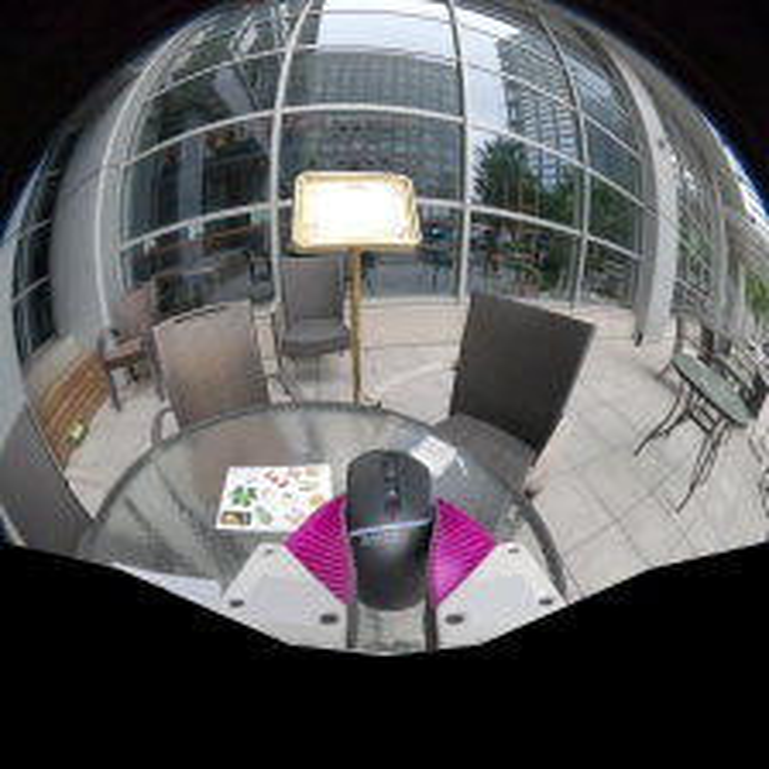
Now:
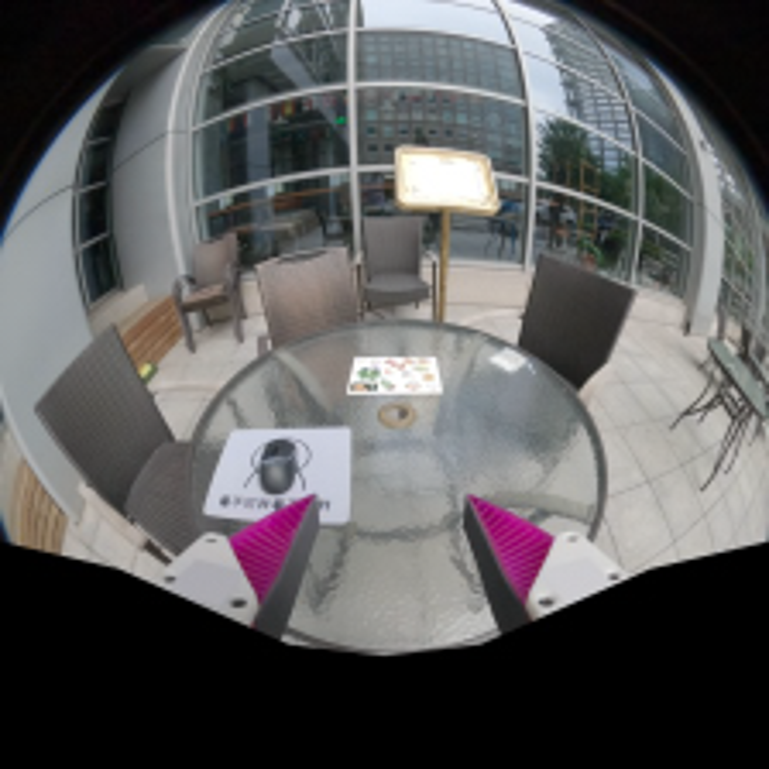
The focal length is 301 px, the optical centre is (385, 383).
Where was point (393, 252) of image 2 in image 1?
[314, 295]
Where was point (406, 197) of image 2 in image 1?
[305, 236]
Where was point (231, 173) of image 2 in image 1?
[160, 212]
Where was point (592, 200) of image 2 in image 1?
[530, 220]
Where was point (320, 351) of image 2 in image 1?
[195, 455]
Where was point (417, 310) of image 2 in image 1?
[342, 358]
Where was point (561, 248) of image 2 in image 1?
[497, 273]
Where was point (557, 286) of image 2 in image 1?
[496, 329]
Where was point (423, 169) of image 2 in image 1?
[329, 200]
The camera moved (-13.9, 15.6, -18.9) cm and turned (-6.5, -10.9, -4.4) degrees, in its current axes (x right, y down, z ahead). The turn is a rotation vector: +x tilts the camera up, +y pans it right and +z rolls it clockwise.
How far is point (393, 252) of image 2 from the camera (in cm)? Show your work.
Same point in image 1: (314, 295)
Lens distortion: too large to triangulate
Estimated depth ≈ 250.2 cm
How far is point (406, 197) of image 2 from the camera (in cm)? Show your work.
Same point in image 1: (305, 236)
Lens distortion: too large to triangulate
Estimated depth ≈ 102.6 cm
